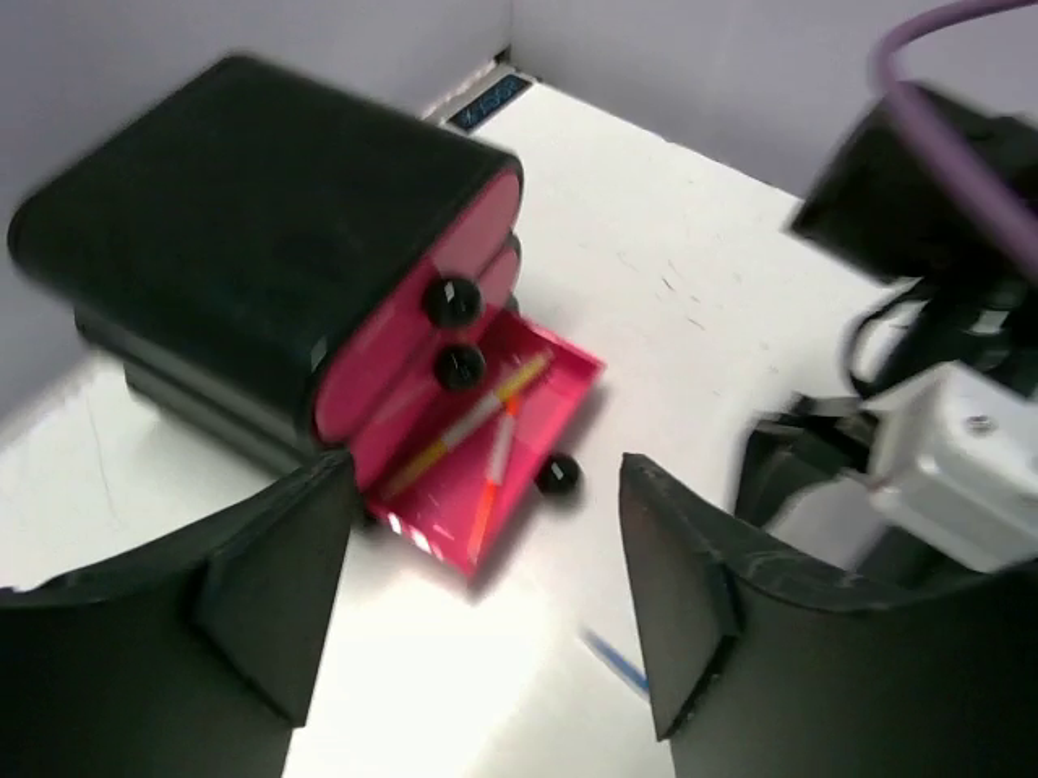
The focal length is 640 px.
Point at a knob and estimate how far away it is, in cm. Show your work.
Pixel: (451, 300)
Edges: (424, 302), (482, 302)
Span in pixels = 482 - 424 = 58 px
Physical span ≈ 2.9 cm
Depth = focal length * physical span / span in pixels = 640 * 2.9 / 58 = 32.0 cm
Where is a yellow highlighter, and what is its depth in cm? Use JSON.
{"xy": [527, 371], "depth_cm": 44.8}
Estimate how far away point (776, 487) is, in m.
0.27
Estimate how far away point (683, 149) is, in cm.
61.6
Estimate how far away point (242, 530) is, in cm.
9.4
